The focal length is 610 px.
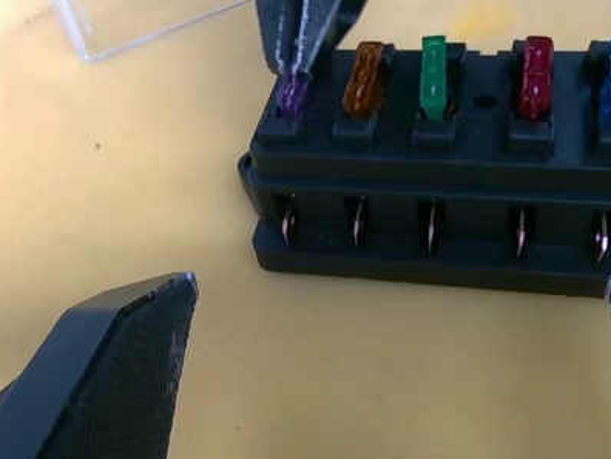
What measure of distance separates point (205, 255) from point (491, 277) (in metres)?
0.064

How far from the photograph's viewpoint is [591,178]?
10.9 cm

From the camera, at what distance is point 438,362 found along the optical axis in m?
0.119

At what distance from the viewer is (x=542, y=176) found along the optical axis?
0.111m

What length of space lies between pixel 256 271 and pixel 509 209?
57 mm

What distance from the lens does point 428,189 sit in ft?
0.385

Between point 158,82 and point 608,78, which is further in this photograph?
point 158,82

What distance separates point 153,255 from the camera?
0.143m

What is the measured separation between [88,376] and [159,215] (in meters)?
0.087

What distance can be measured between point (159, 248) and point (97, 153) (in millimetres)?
38

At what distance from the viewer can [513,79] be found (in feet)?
0.405

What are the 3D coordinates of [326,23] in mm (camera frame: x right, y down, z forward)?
(4, -38, 113)

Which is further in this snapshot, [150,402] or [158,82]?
[158,82]

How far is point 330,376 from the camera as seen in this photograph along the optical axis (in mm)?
120

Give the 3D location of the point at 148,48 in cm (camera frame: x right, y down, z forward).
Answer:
(-4.7, -5.4, 18.8)

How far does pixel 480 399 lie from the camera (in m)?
0.113

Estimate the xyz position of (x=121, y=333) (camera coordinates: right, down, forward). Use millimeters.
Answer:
(-22, 12, 73)

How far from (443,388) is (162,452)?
0.181ft

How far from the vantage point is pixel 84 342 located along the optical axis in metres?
0.071

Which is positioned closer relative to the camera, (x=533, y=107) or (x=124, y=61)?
(x=533, y=107)

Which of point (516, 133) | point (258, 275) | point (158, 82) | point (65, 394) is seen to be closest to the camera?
point (65, 394)

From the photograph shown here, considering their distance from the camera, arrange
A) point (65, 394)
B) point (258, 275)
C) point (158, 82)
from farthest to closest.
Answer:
1. point (158, 82)
2. point (258, 275)
3. point (65, 394)

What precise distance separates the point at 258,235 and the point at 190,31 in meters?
0.087
